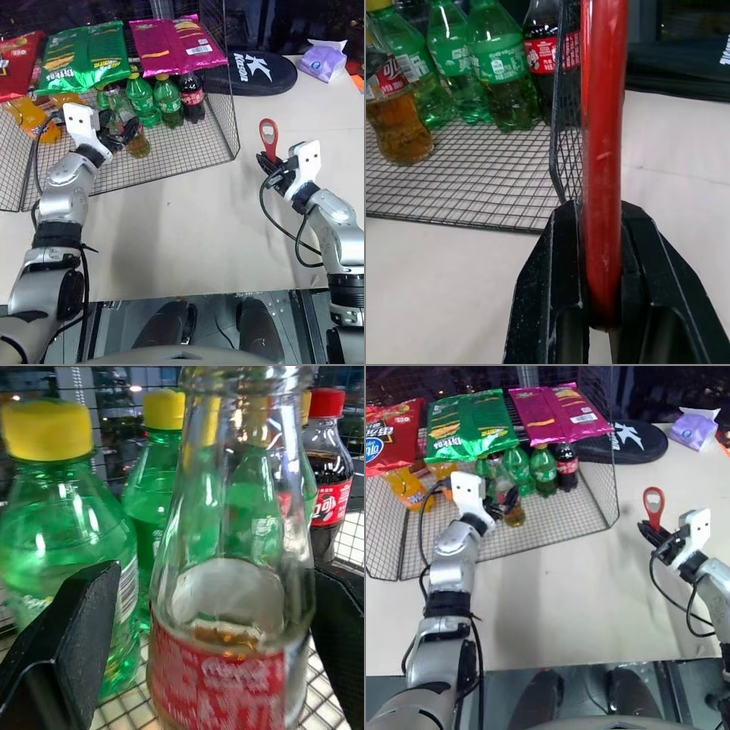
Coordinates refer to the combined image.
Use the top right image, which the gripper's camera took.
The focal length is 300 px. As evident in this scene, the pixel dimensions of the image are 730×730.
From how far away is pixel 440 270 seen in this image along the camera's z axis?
0.205 m

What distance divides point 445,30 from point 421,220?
20.7cm

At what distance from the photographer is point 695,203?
0.730 ft

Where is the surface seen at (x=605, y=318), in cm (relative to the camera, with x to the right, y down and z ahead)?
(1.2, 2.8, 6.2)

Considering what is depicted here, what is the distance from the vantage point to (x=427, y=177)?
0.307 metres

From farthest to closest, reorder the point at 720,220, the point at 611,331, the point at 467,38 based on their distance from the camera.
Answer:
1. the point at 467,38
2. the point at 720,220
3. the point at 611,331

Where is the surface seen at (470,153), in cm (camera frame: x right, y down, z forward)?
(-8.7, -3.2, 34.0)

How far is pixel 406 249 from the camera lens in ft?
0.745

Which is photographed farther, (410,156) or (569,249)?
(410,156)

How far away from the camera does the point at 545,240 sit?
7.1cm

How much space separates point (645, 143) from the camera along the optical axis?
0.302 metres

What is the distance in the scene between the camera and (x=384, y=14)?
12.73 inches

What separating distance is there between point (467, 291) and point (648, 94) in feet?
1.112

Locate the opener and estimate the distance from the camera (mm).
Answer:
(603, 145), 54 mm

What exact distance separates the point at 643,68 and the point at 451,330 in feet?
1.236

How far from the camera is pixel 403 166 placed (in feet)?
1.108

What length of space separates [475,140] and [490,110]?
4.3cm

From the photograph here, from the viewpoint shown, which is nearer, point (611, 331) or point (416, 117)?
point (611, 331)
